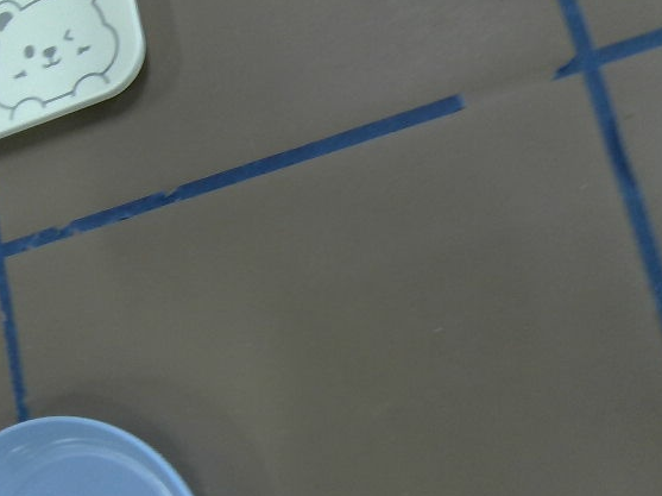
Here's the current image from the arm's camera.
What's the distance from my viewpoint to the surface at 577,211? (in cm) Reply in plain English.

Somewhere near 31.6 centimetres.

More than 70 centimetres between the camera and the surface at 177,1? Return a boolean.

False

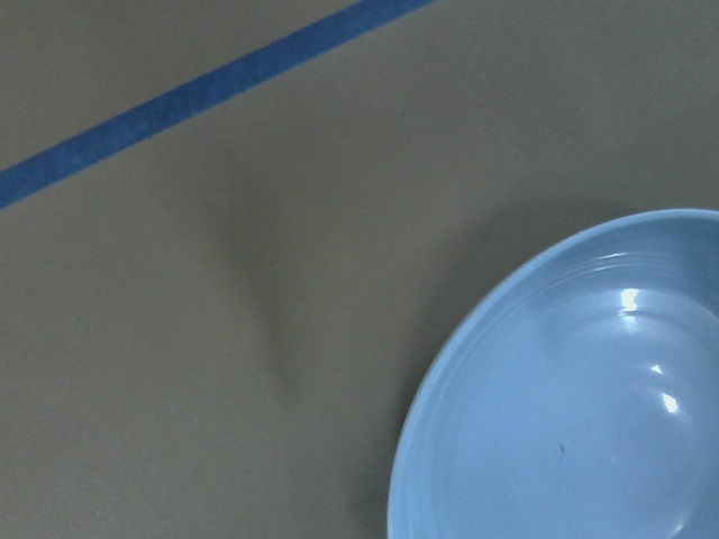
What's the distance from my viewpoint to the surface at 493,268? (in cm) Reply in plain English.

Somewhere near 19.5 centimetres.

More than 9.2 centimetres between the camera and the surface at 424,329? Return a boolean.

True

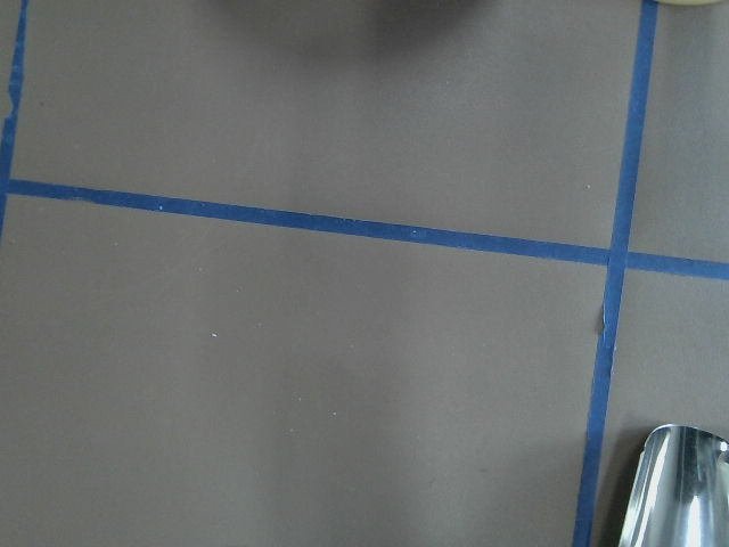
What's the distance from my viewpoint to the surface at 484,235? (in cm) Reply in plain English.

Somewhere near 33.1 centimetres.

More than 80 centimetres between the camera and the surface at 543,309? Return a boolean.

False

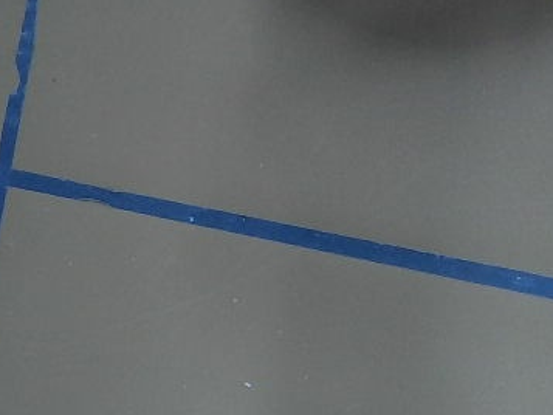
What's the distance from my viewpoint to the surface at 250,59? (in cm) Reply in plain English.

Somewhere near 37.3 centimetres.

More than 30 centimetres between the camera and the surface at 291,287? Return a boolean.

True

